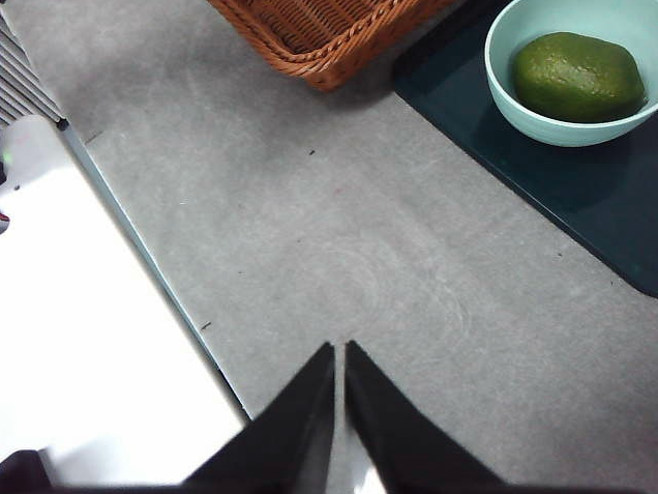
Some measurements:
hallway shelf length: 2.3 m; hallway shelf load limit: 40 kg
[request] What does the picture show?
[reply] A grey surface with a brown woven basket, a dark tray and a bowl holding a green fruit, next to a white surface, with dark gripper fingers at the bottom edge.
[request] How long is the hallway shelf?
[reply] 2.3 m
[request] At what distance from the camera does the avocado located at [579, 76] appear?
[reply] 29.3 cm
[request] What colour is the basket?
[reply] The basket is brown.
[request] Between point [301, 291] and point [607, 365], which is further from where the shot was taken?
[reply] point [301, 291]
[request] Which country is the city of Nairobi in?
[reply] Nairobi is in Kenya.
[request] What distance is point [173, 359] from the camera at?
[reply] 34.0 cm
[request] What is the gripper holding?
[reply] Nothing that can be seen.
